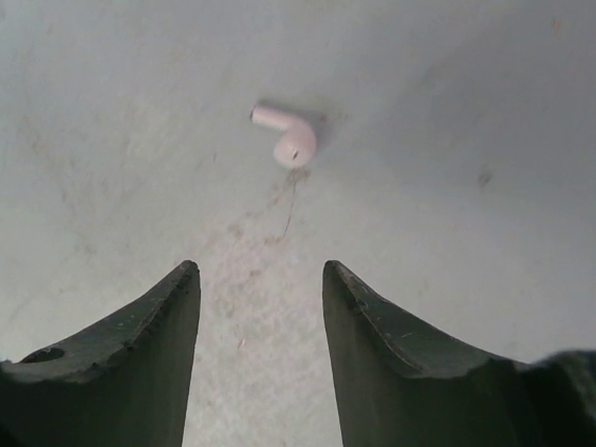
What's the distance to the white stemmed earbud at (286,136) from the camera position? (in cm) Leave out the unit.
17.7
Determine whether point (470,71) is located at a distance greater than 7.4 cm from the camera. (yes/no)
Yes
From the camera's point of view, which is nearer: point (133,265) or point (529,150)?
point (529,150)
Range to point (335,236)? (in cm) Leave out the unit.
19.3
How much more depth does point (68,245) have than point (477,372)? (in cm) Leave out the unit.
19.7
